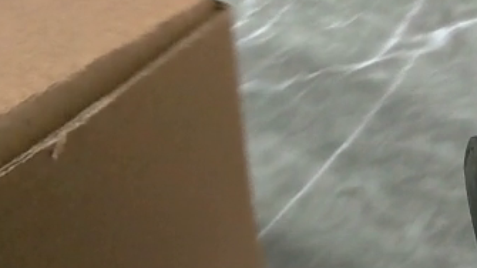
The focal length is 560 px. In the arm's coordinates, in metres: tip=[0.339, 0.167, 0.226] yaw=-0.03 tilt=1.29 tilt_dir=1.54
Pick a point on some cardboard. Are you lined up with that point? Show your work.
Cardboard: pixel (47, 97)
Spot straight below the gripper: (313, 253)
Offset right in the image ≈ -0.038 m
Offset up in the image ≈ -0.011 m (measured in the arm's xy plane; from this camera angle, the point appears above the landing spot)
Image right, in the arm's axes = (cos(yaw), sin(yaw)) = (cos(-0.03), sin(-0.03)) = (1.000, -0.030)
Image up, in the arm's axes = (-sin(yaw), cos(yaw)) = (0.030, 1.000)
Move = offset right × image right + offset up × image up = -0.038 × (1.000, -0.030) + (-0.011) × (0.030, 1.000) = (-0.038, -0.010) m
New position = tip + move = (0.339, 0.167) + (-0.038, -0.010) = (0.301, 0.157) m
Length of the move = √((-0.038)² + (-0.010)²) = 0.039 m
Lined up (within 0.02 m)? 0.039 ≥ 0.02, so no
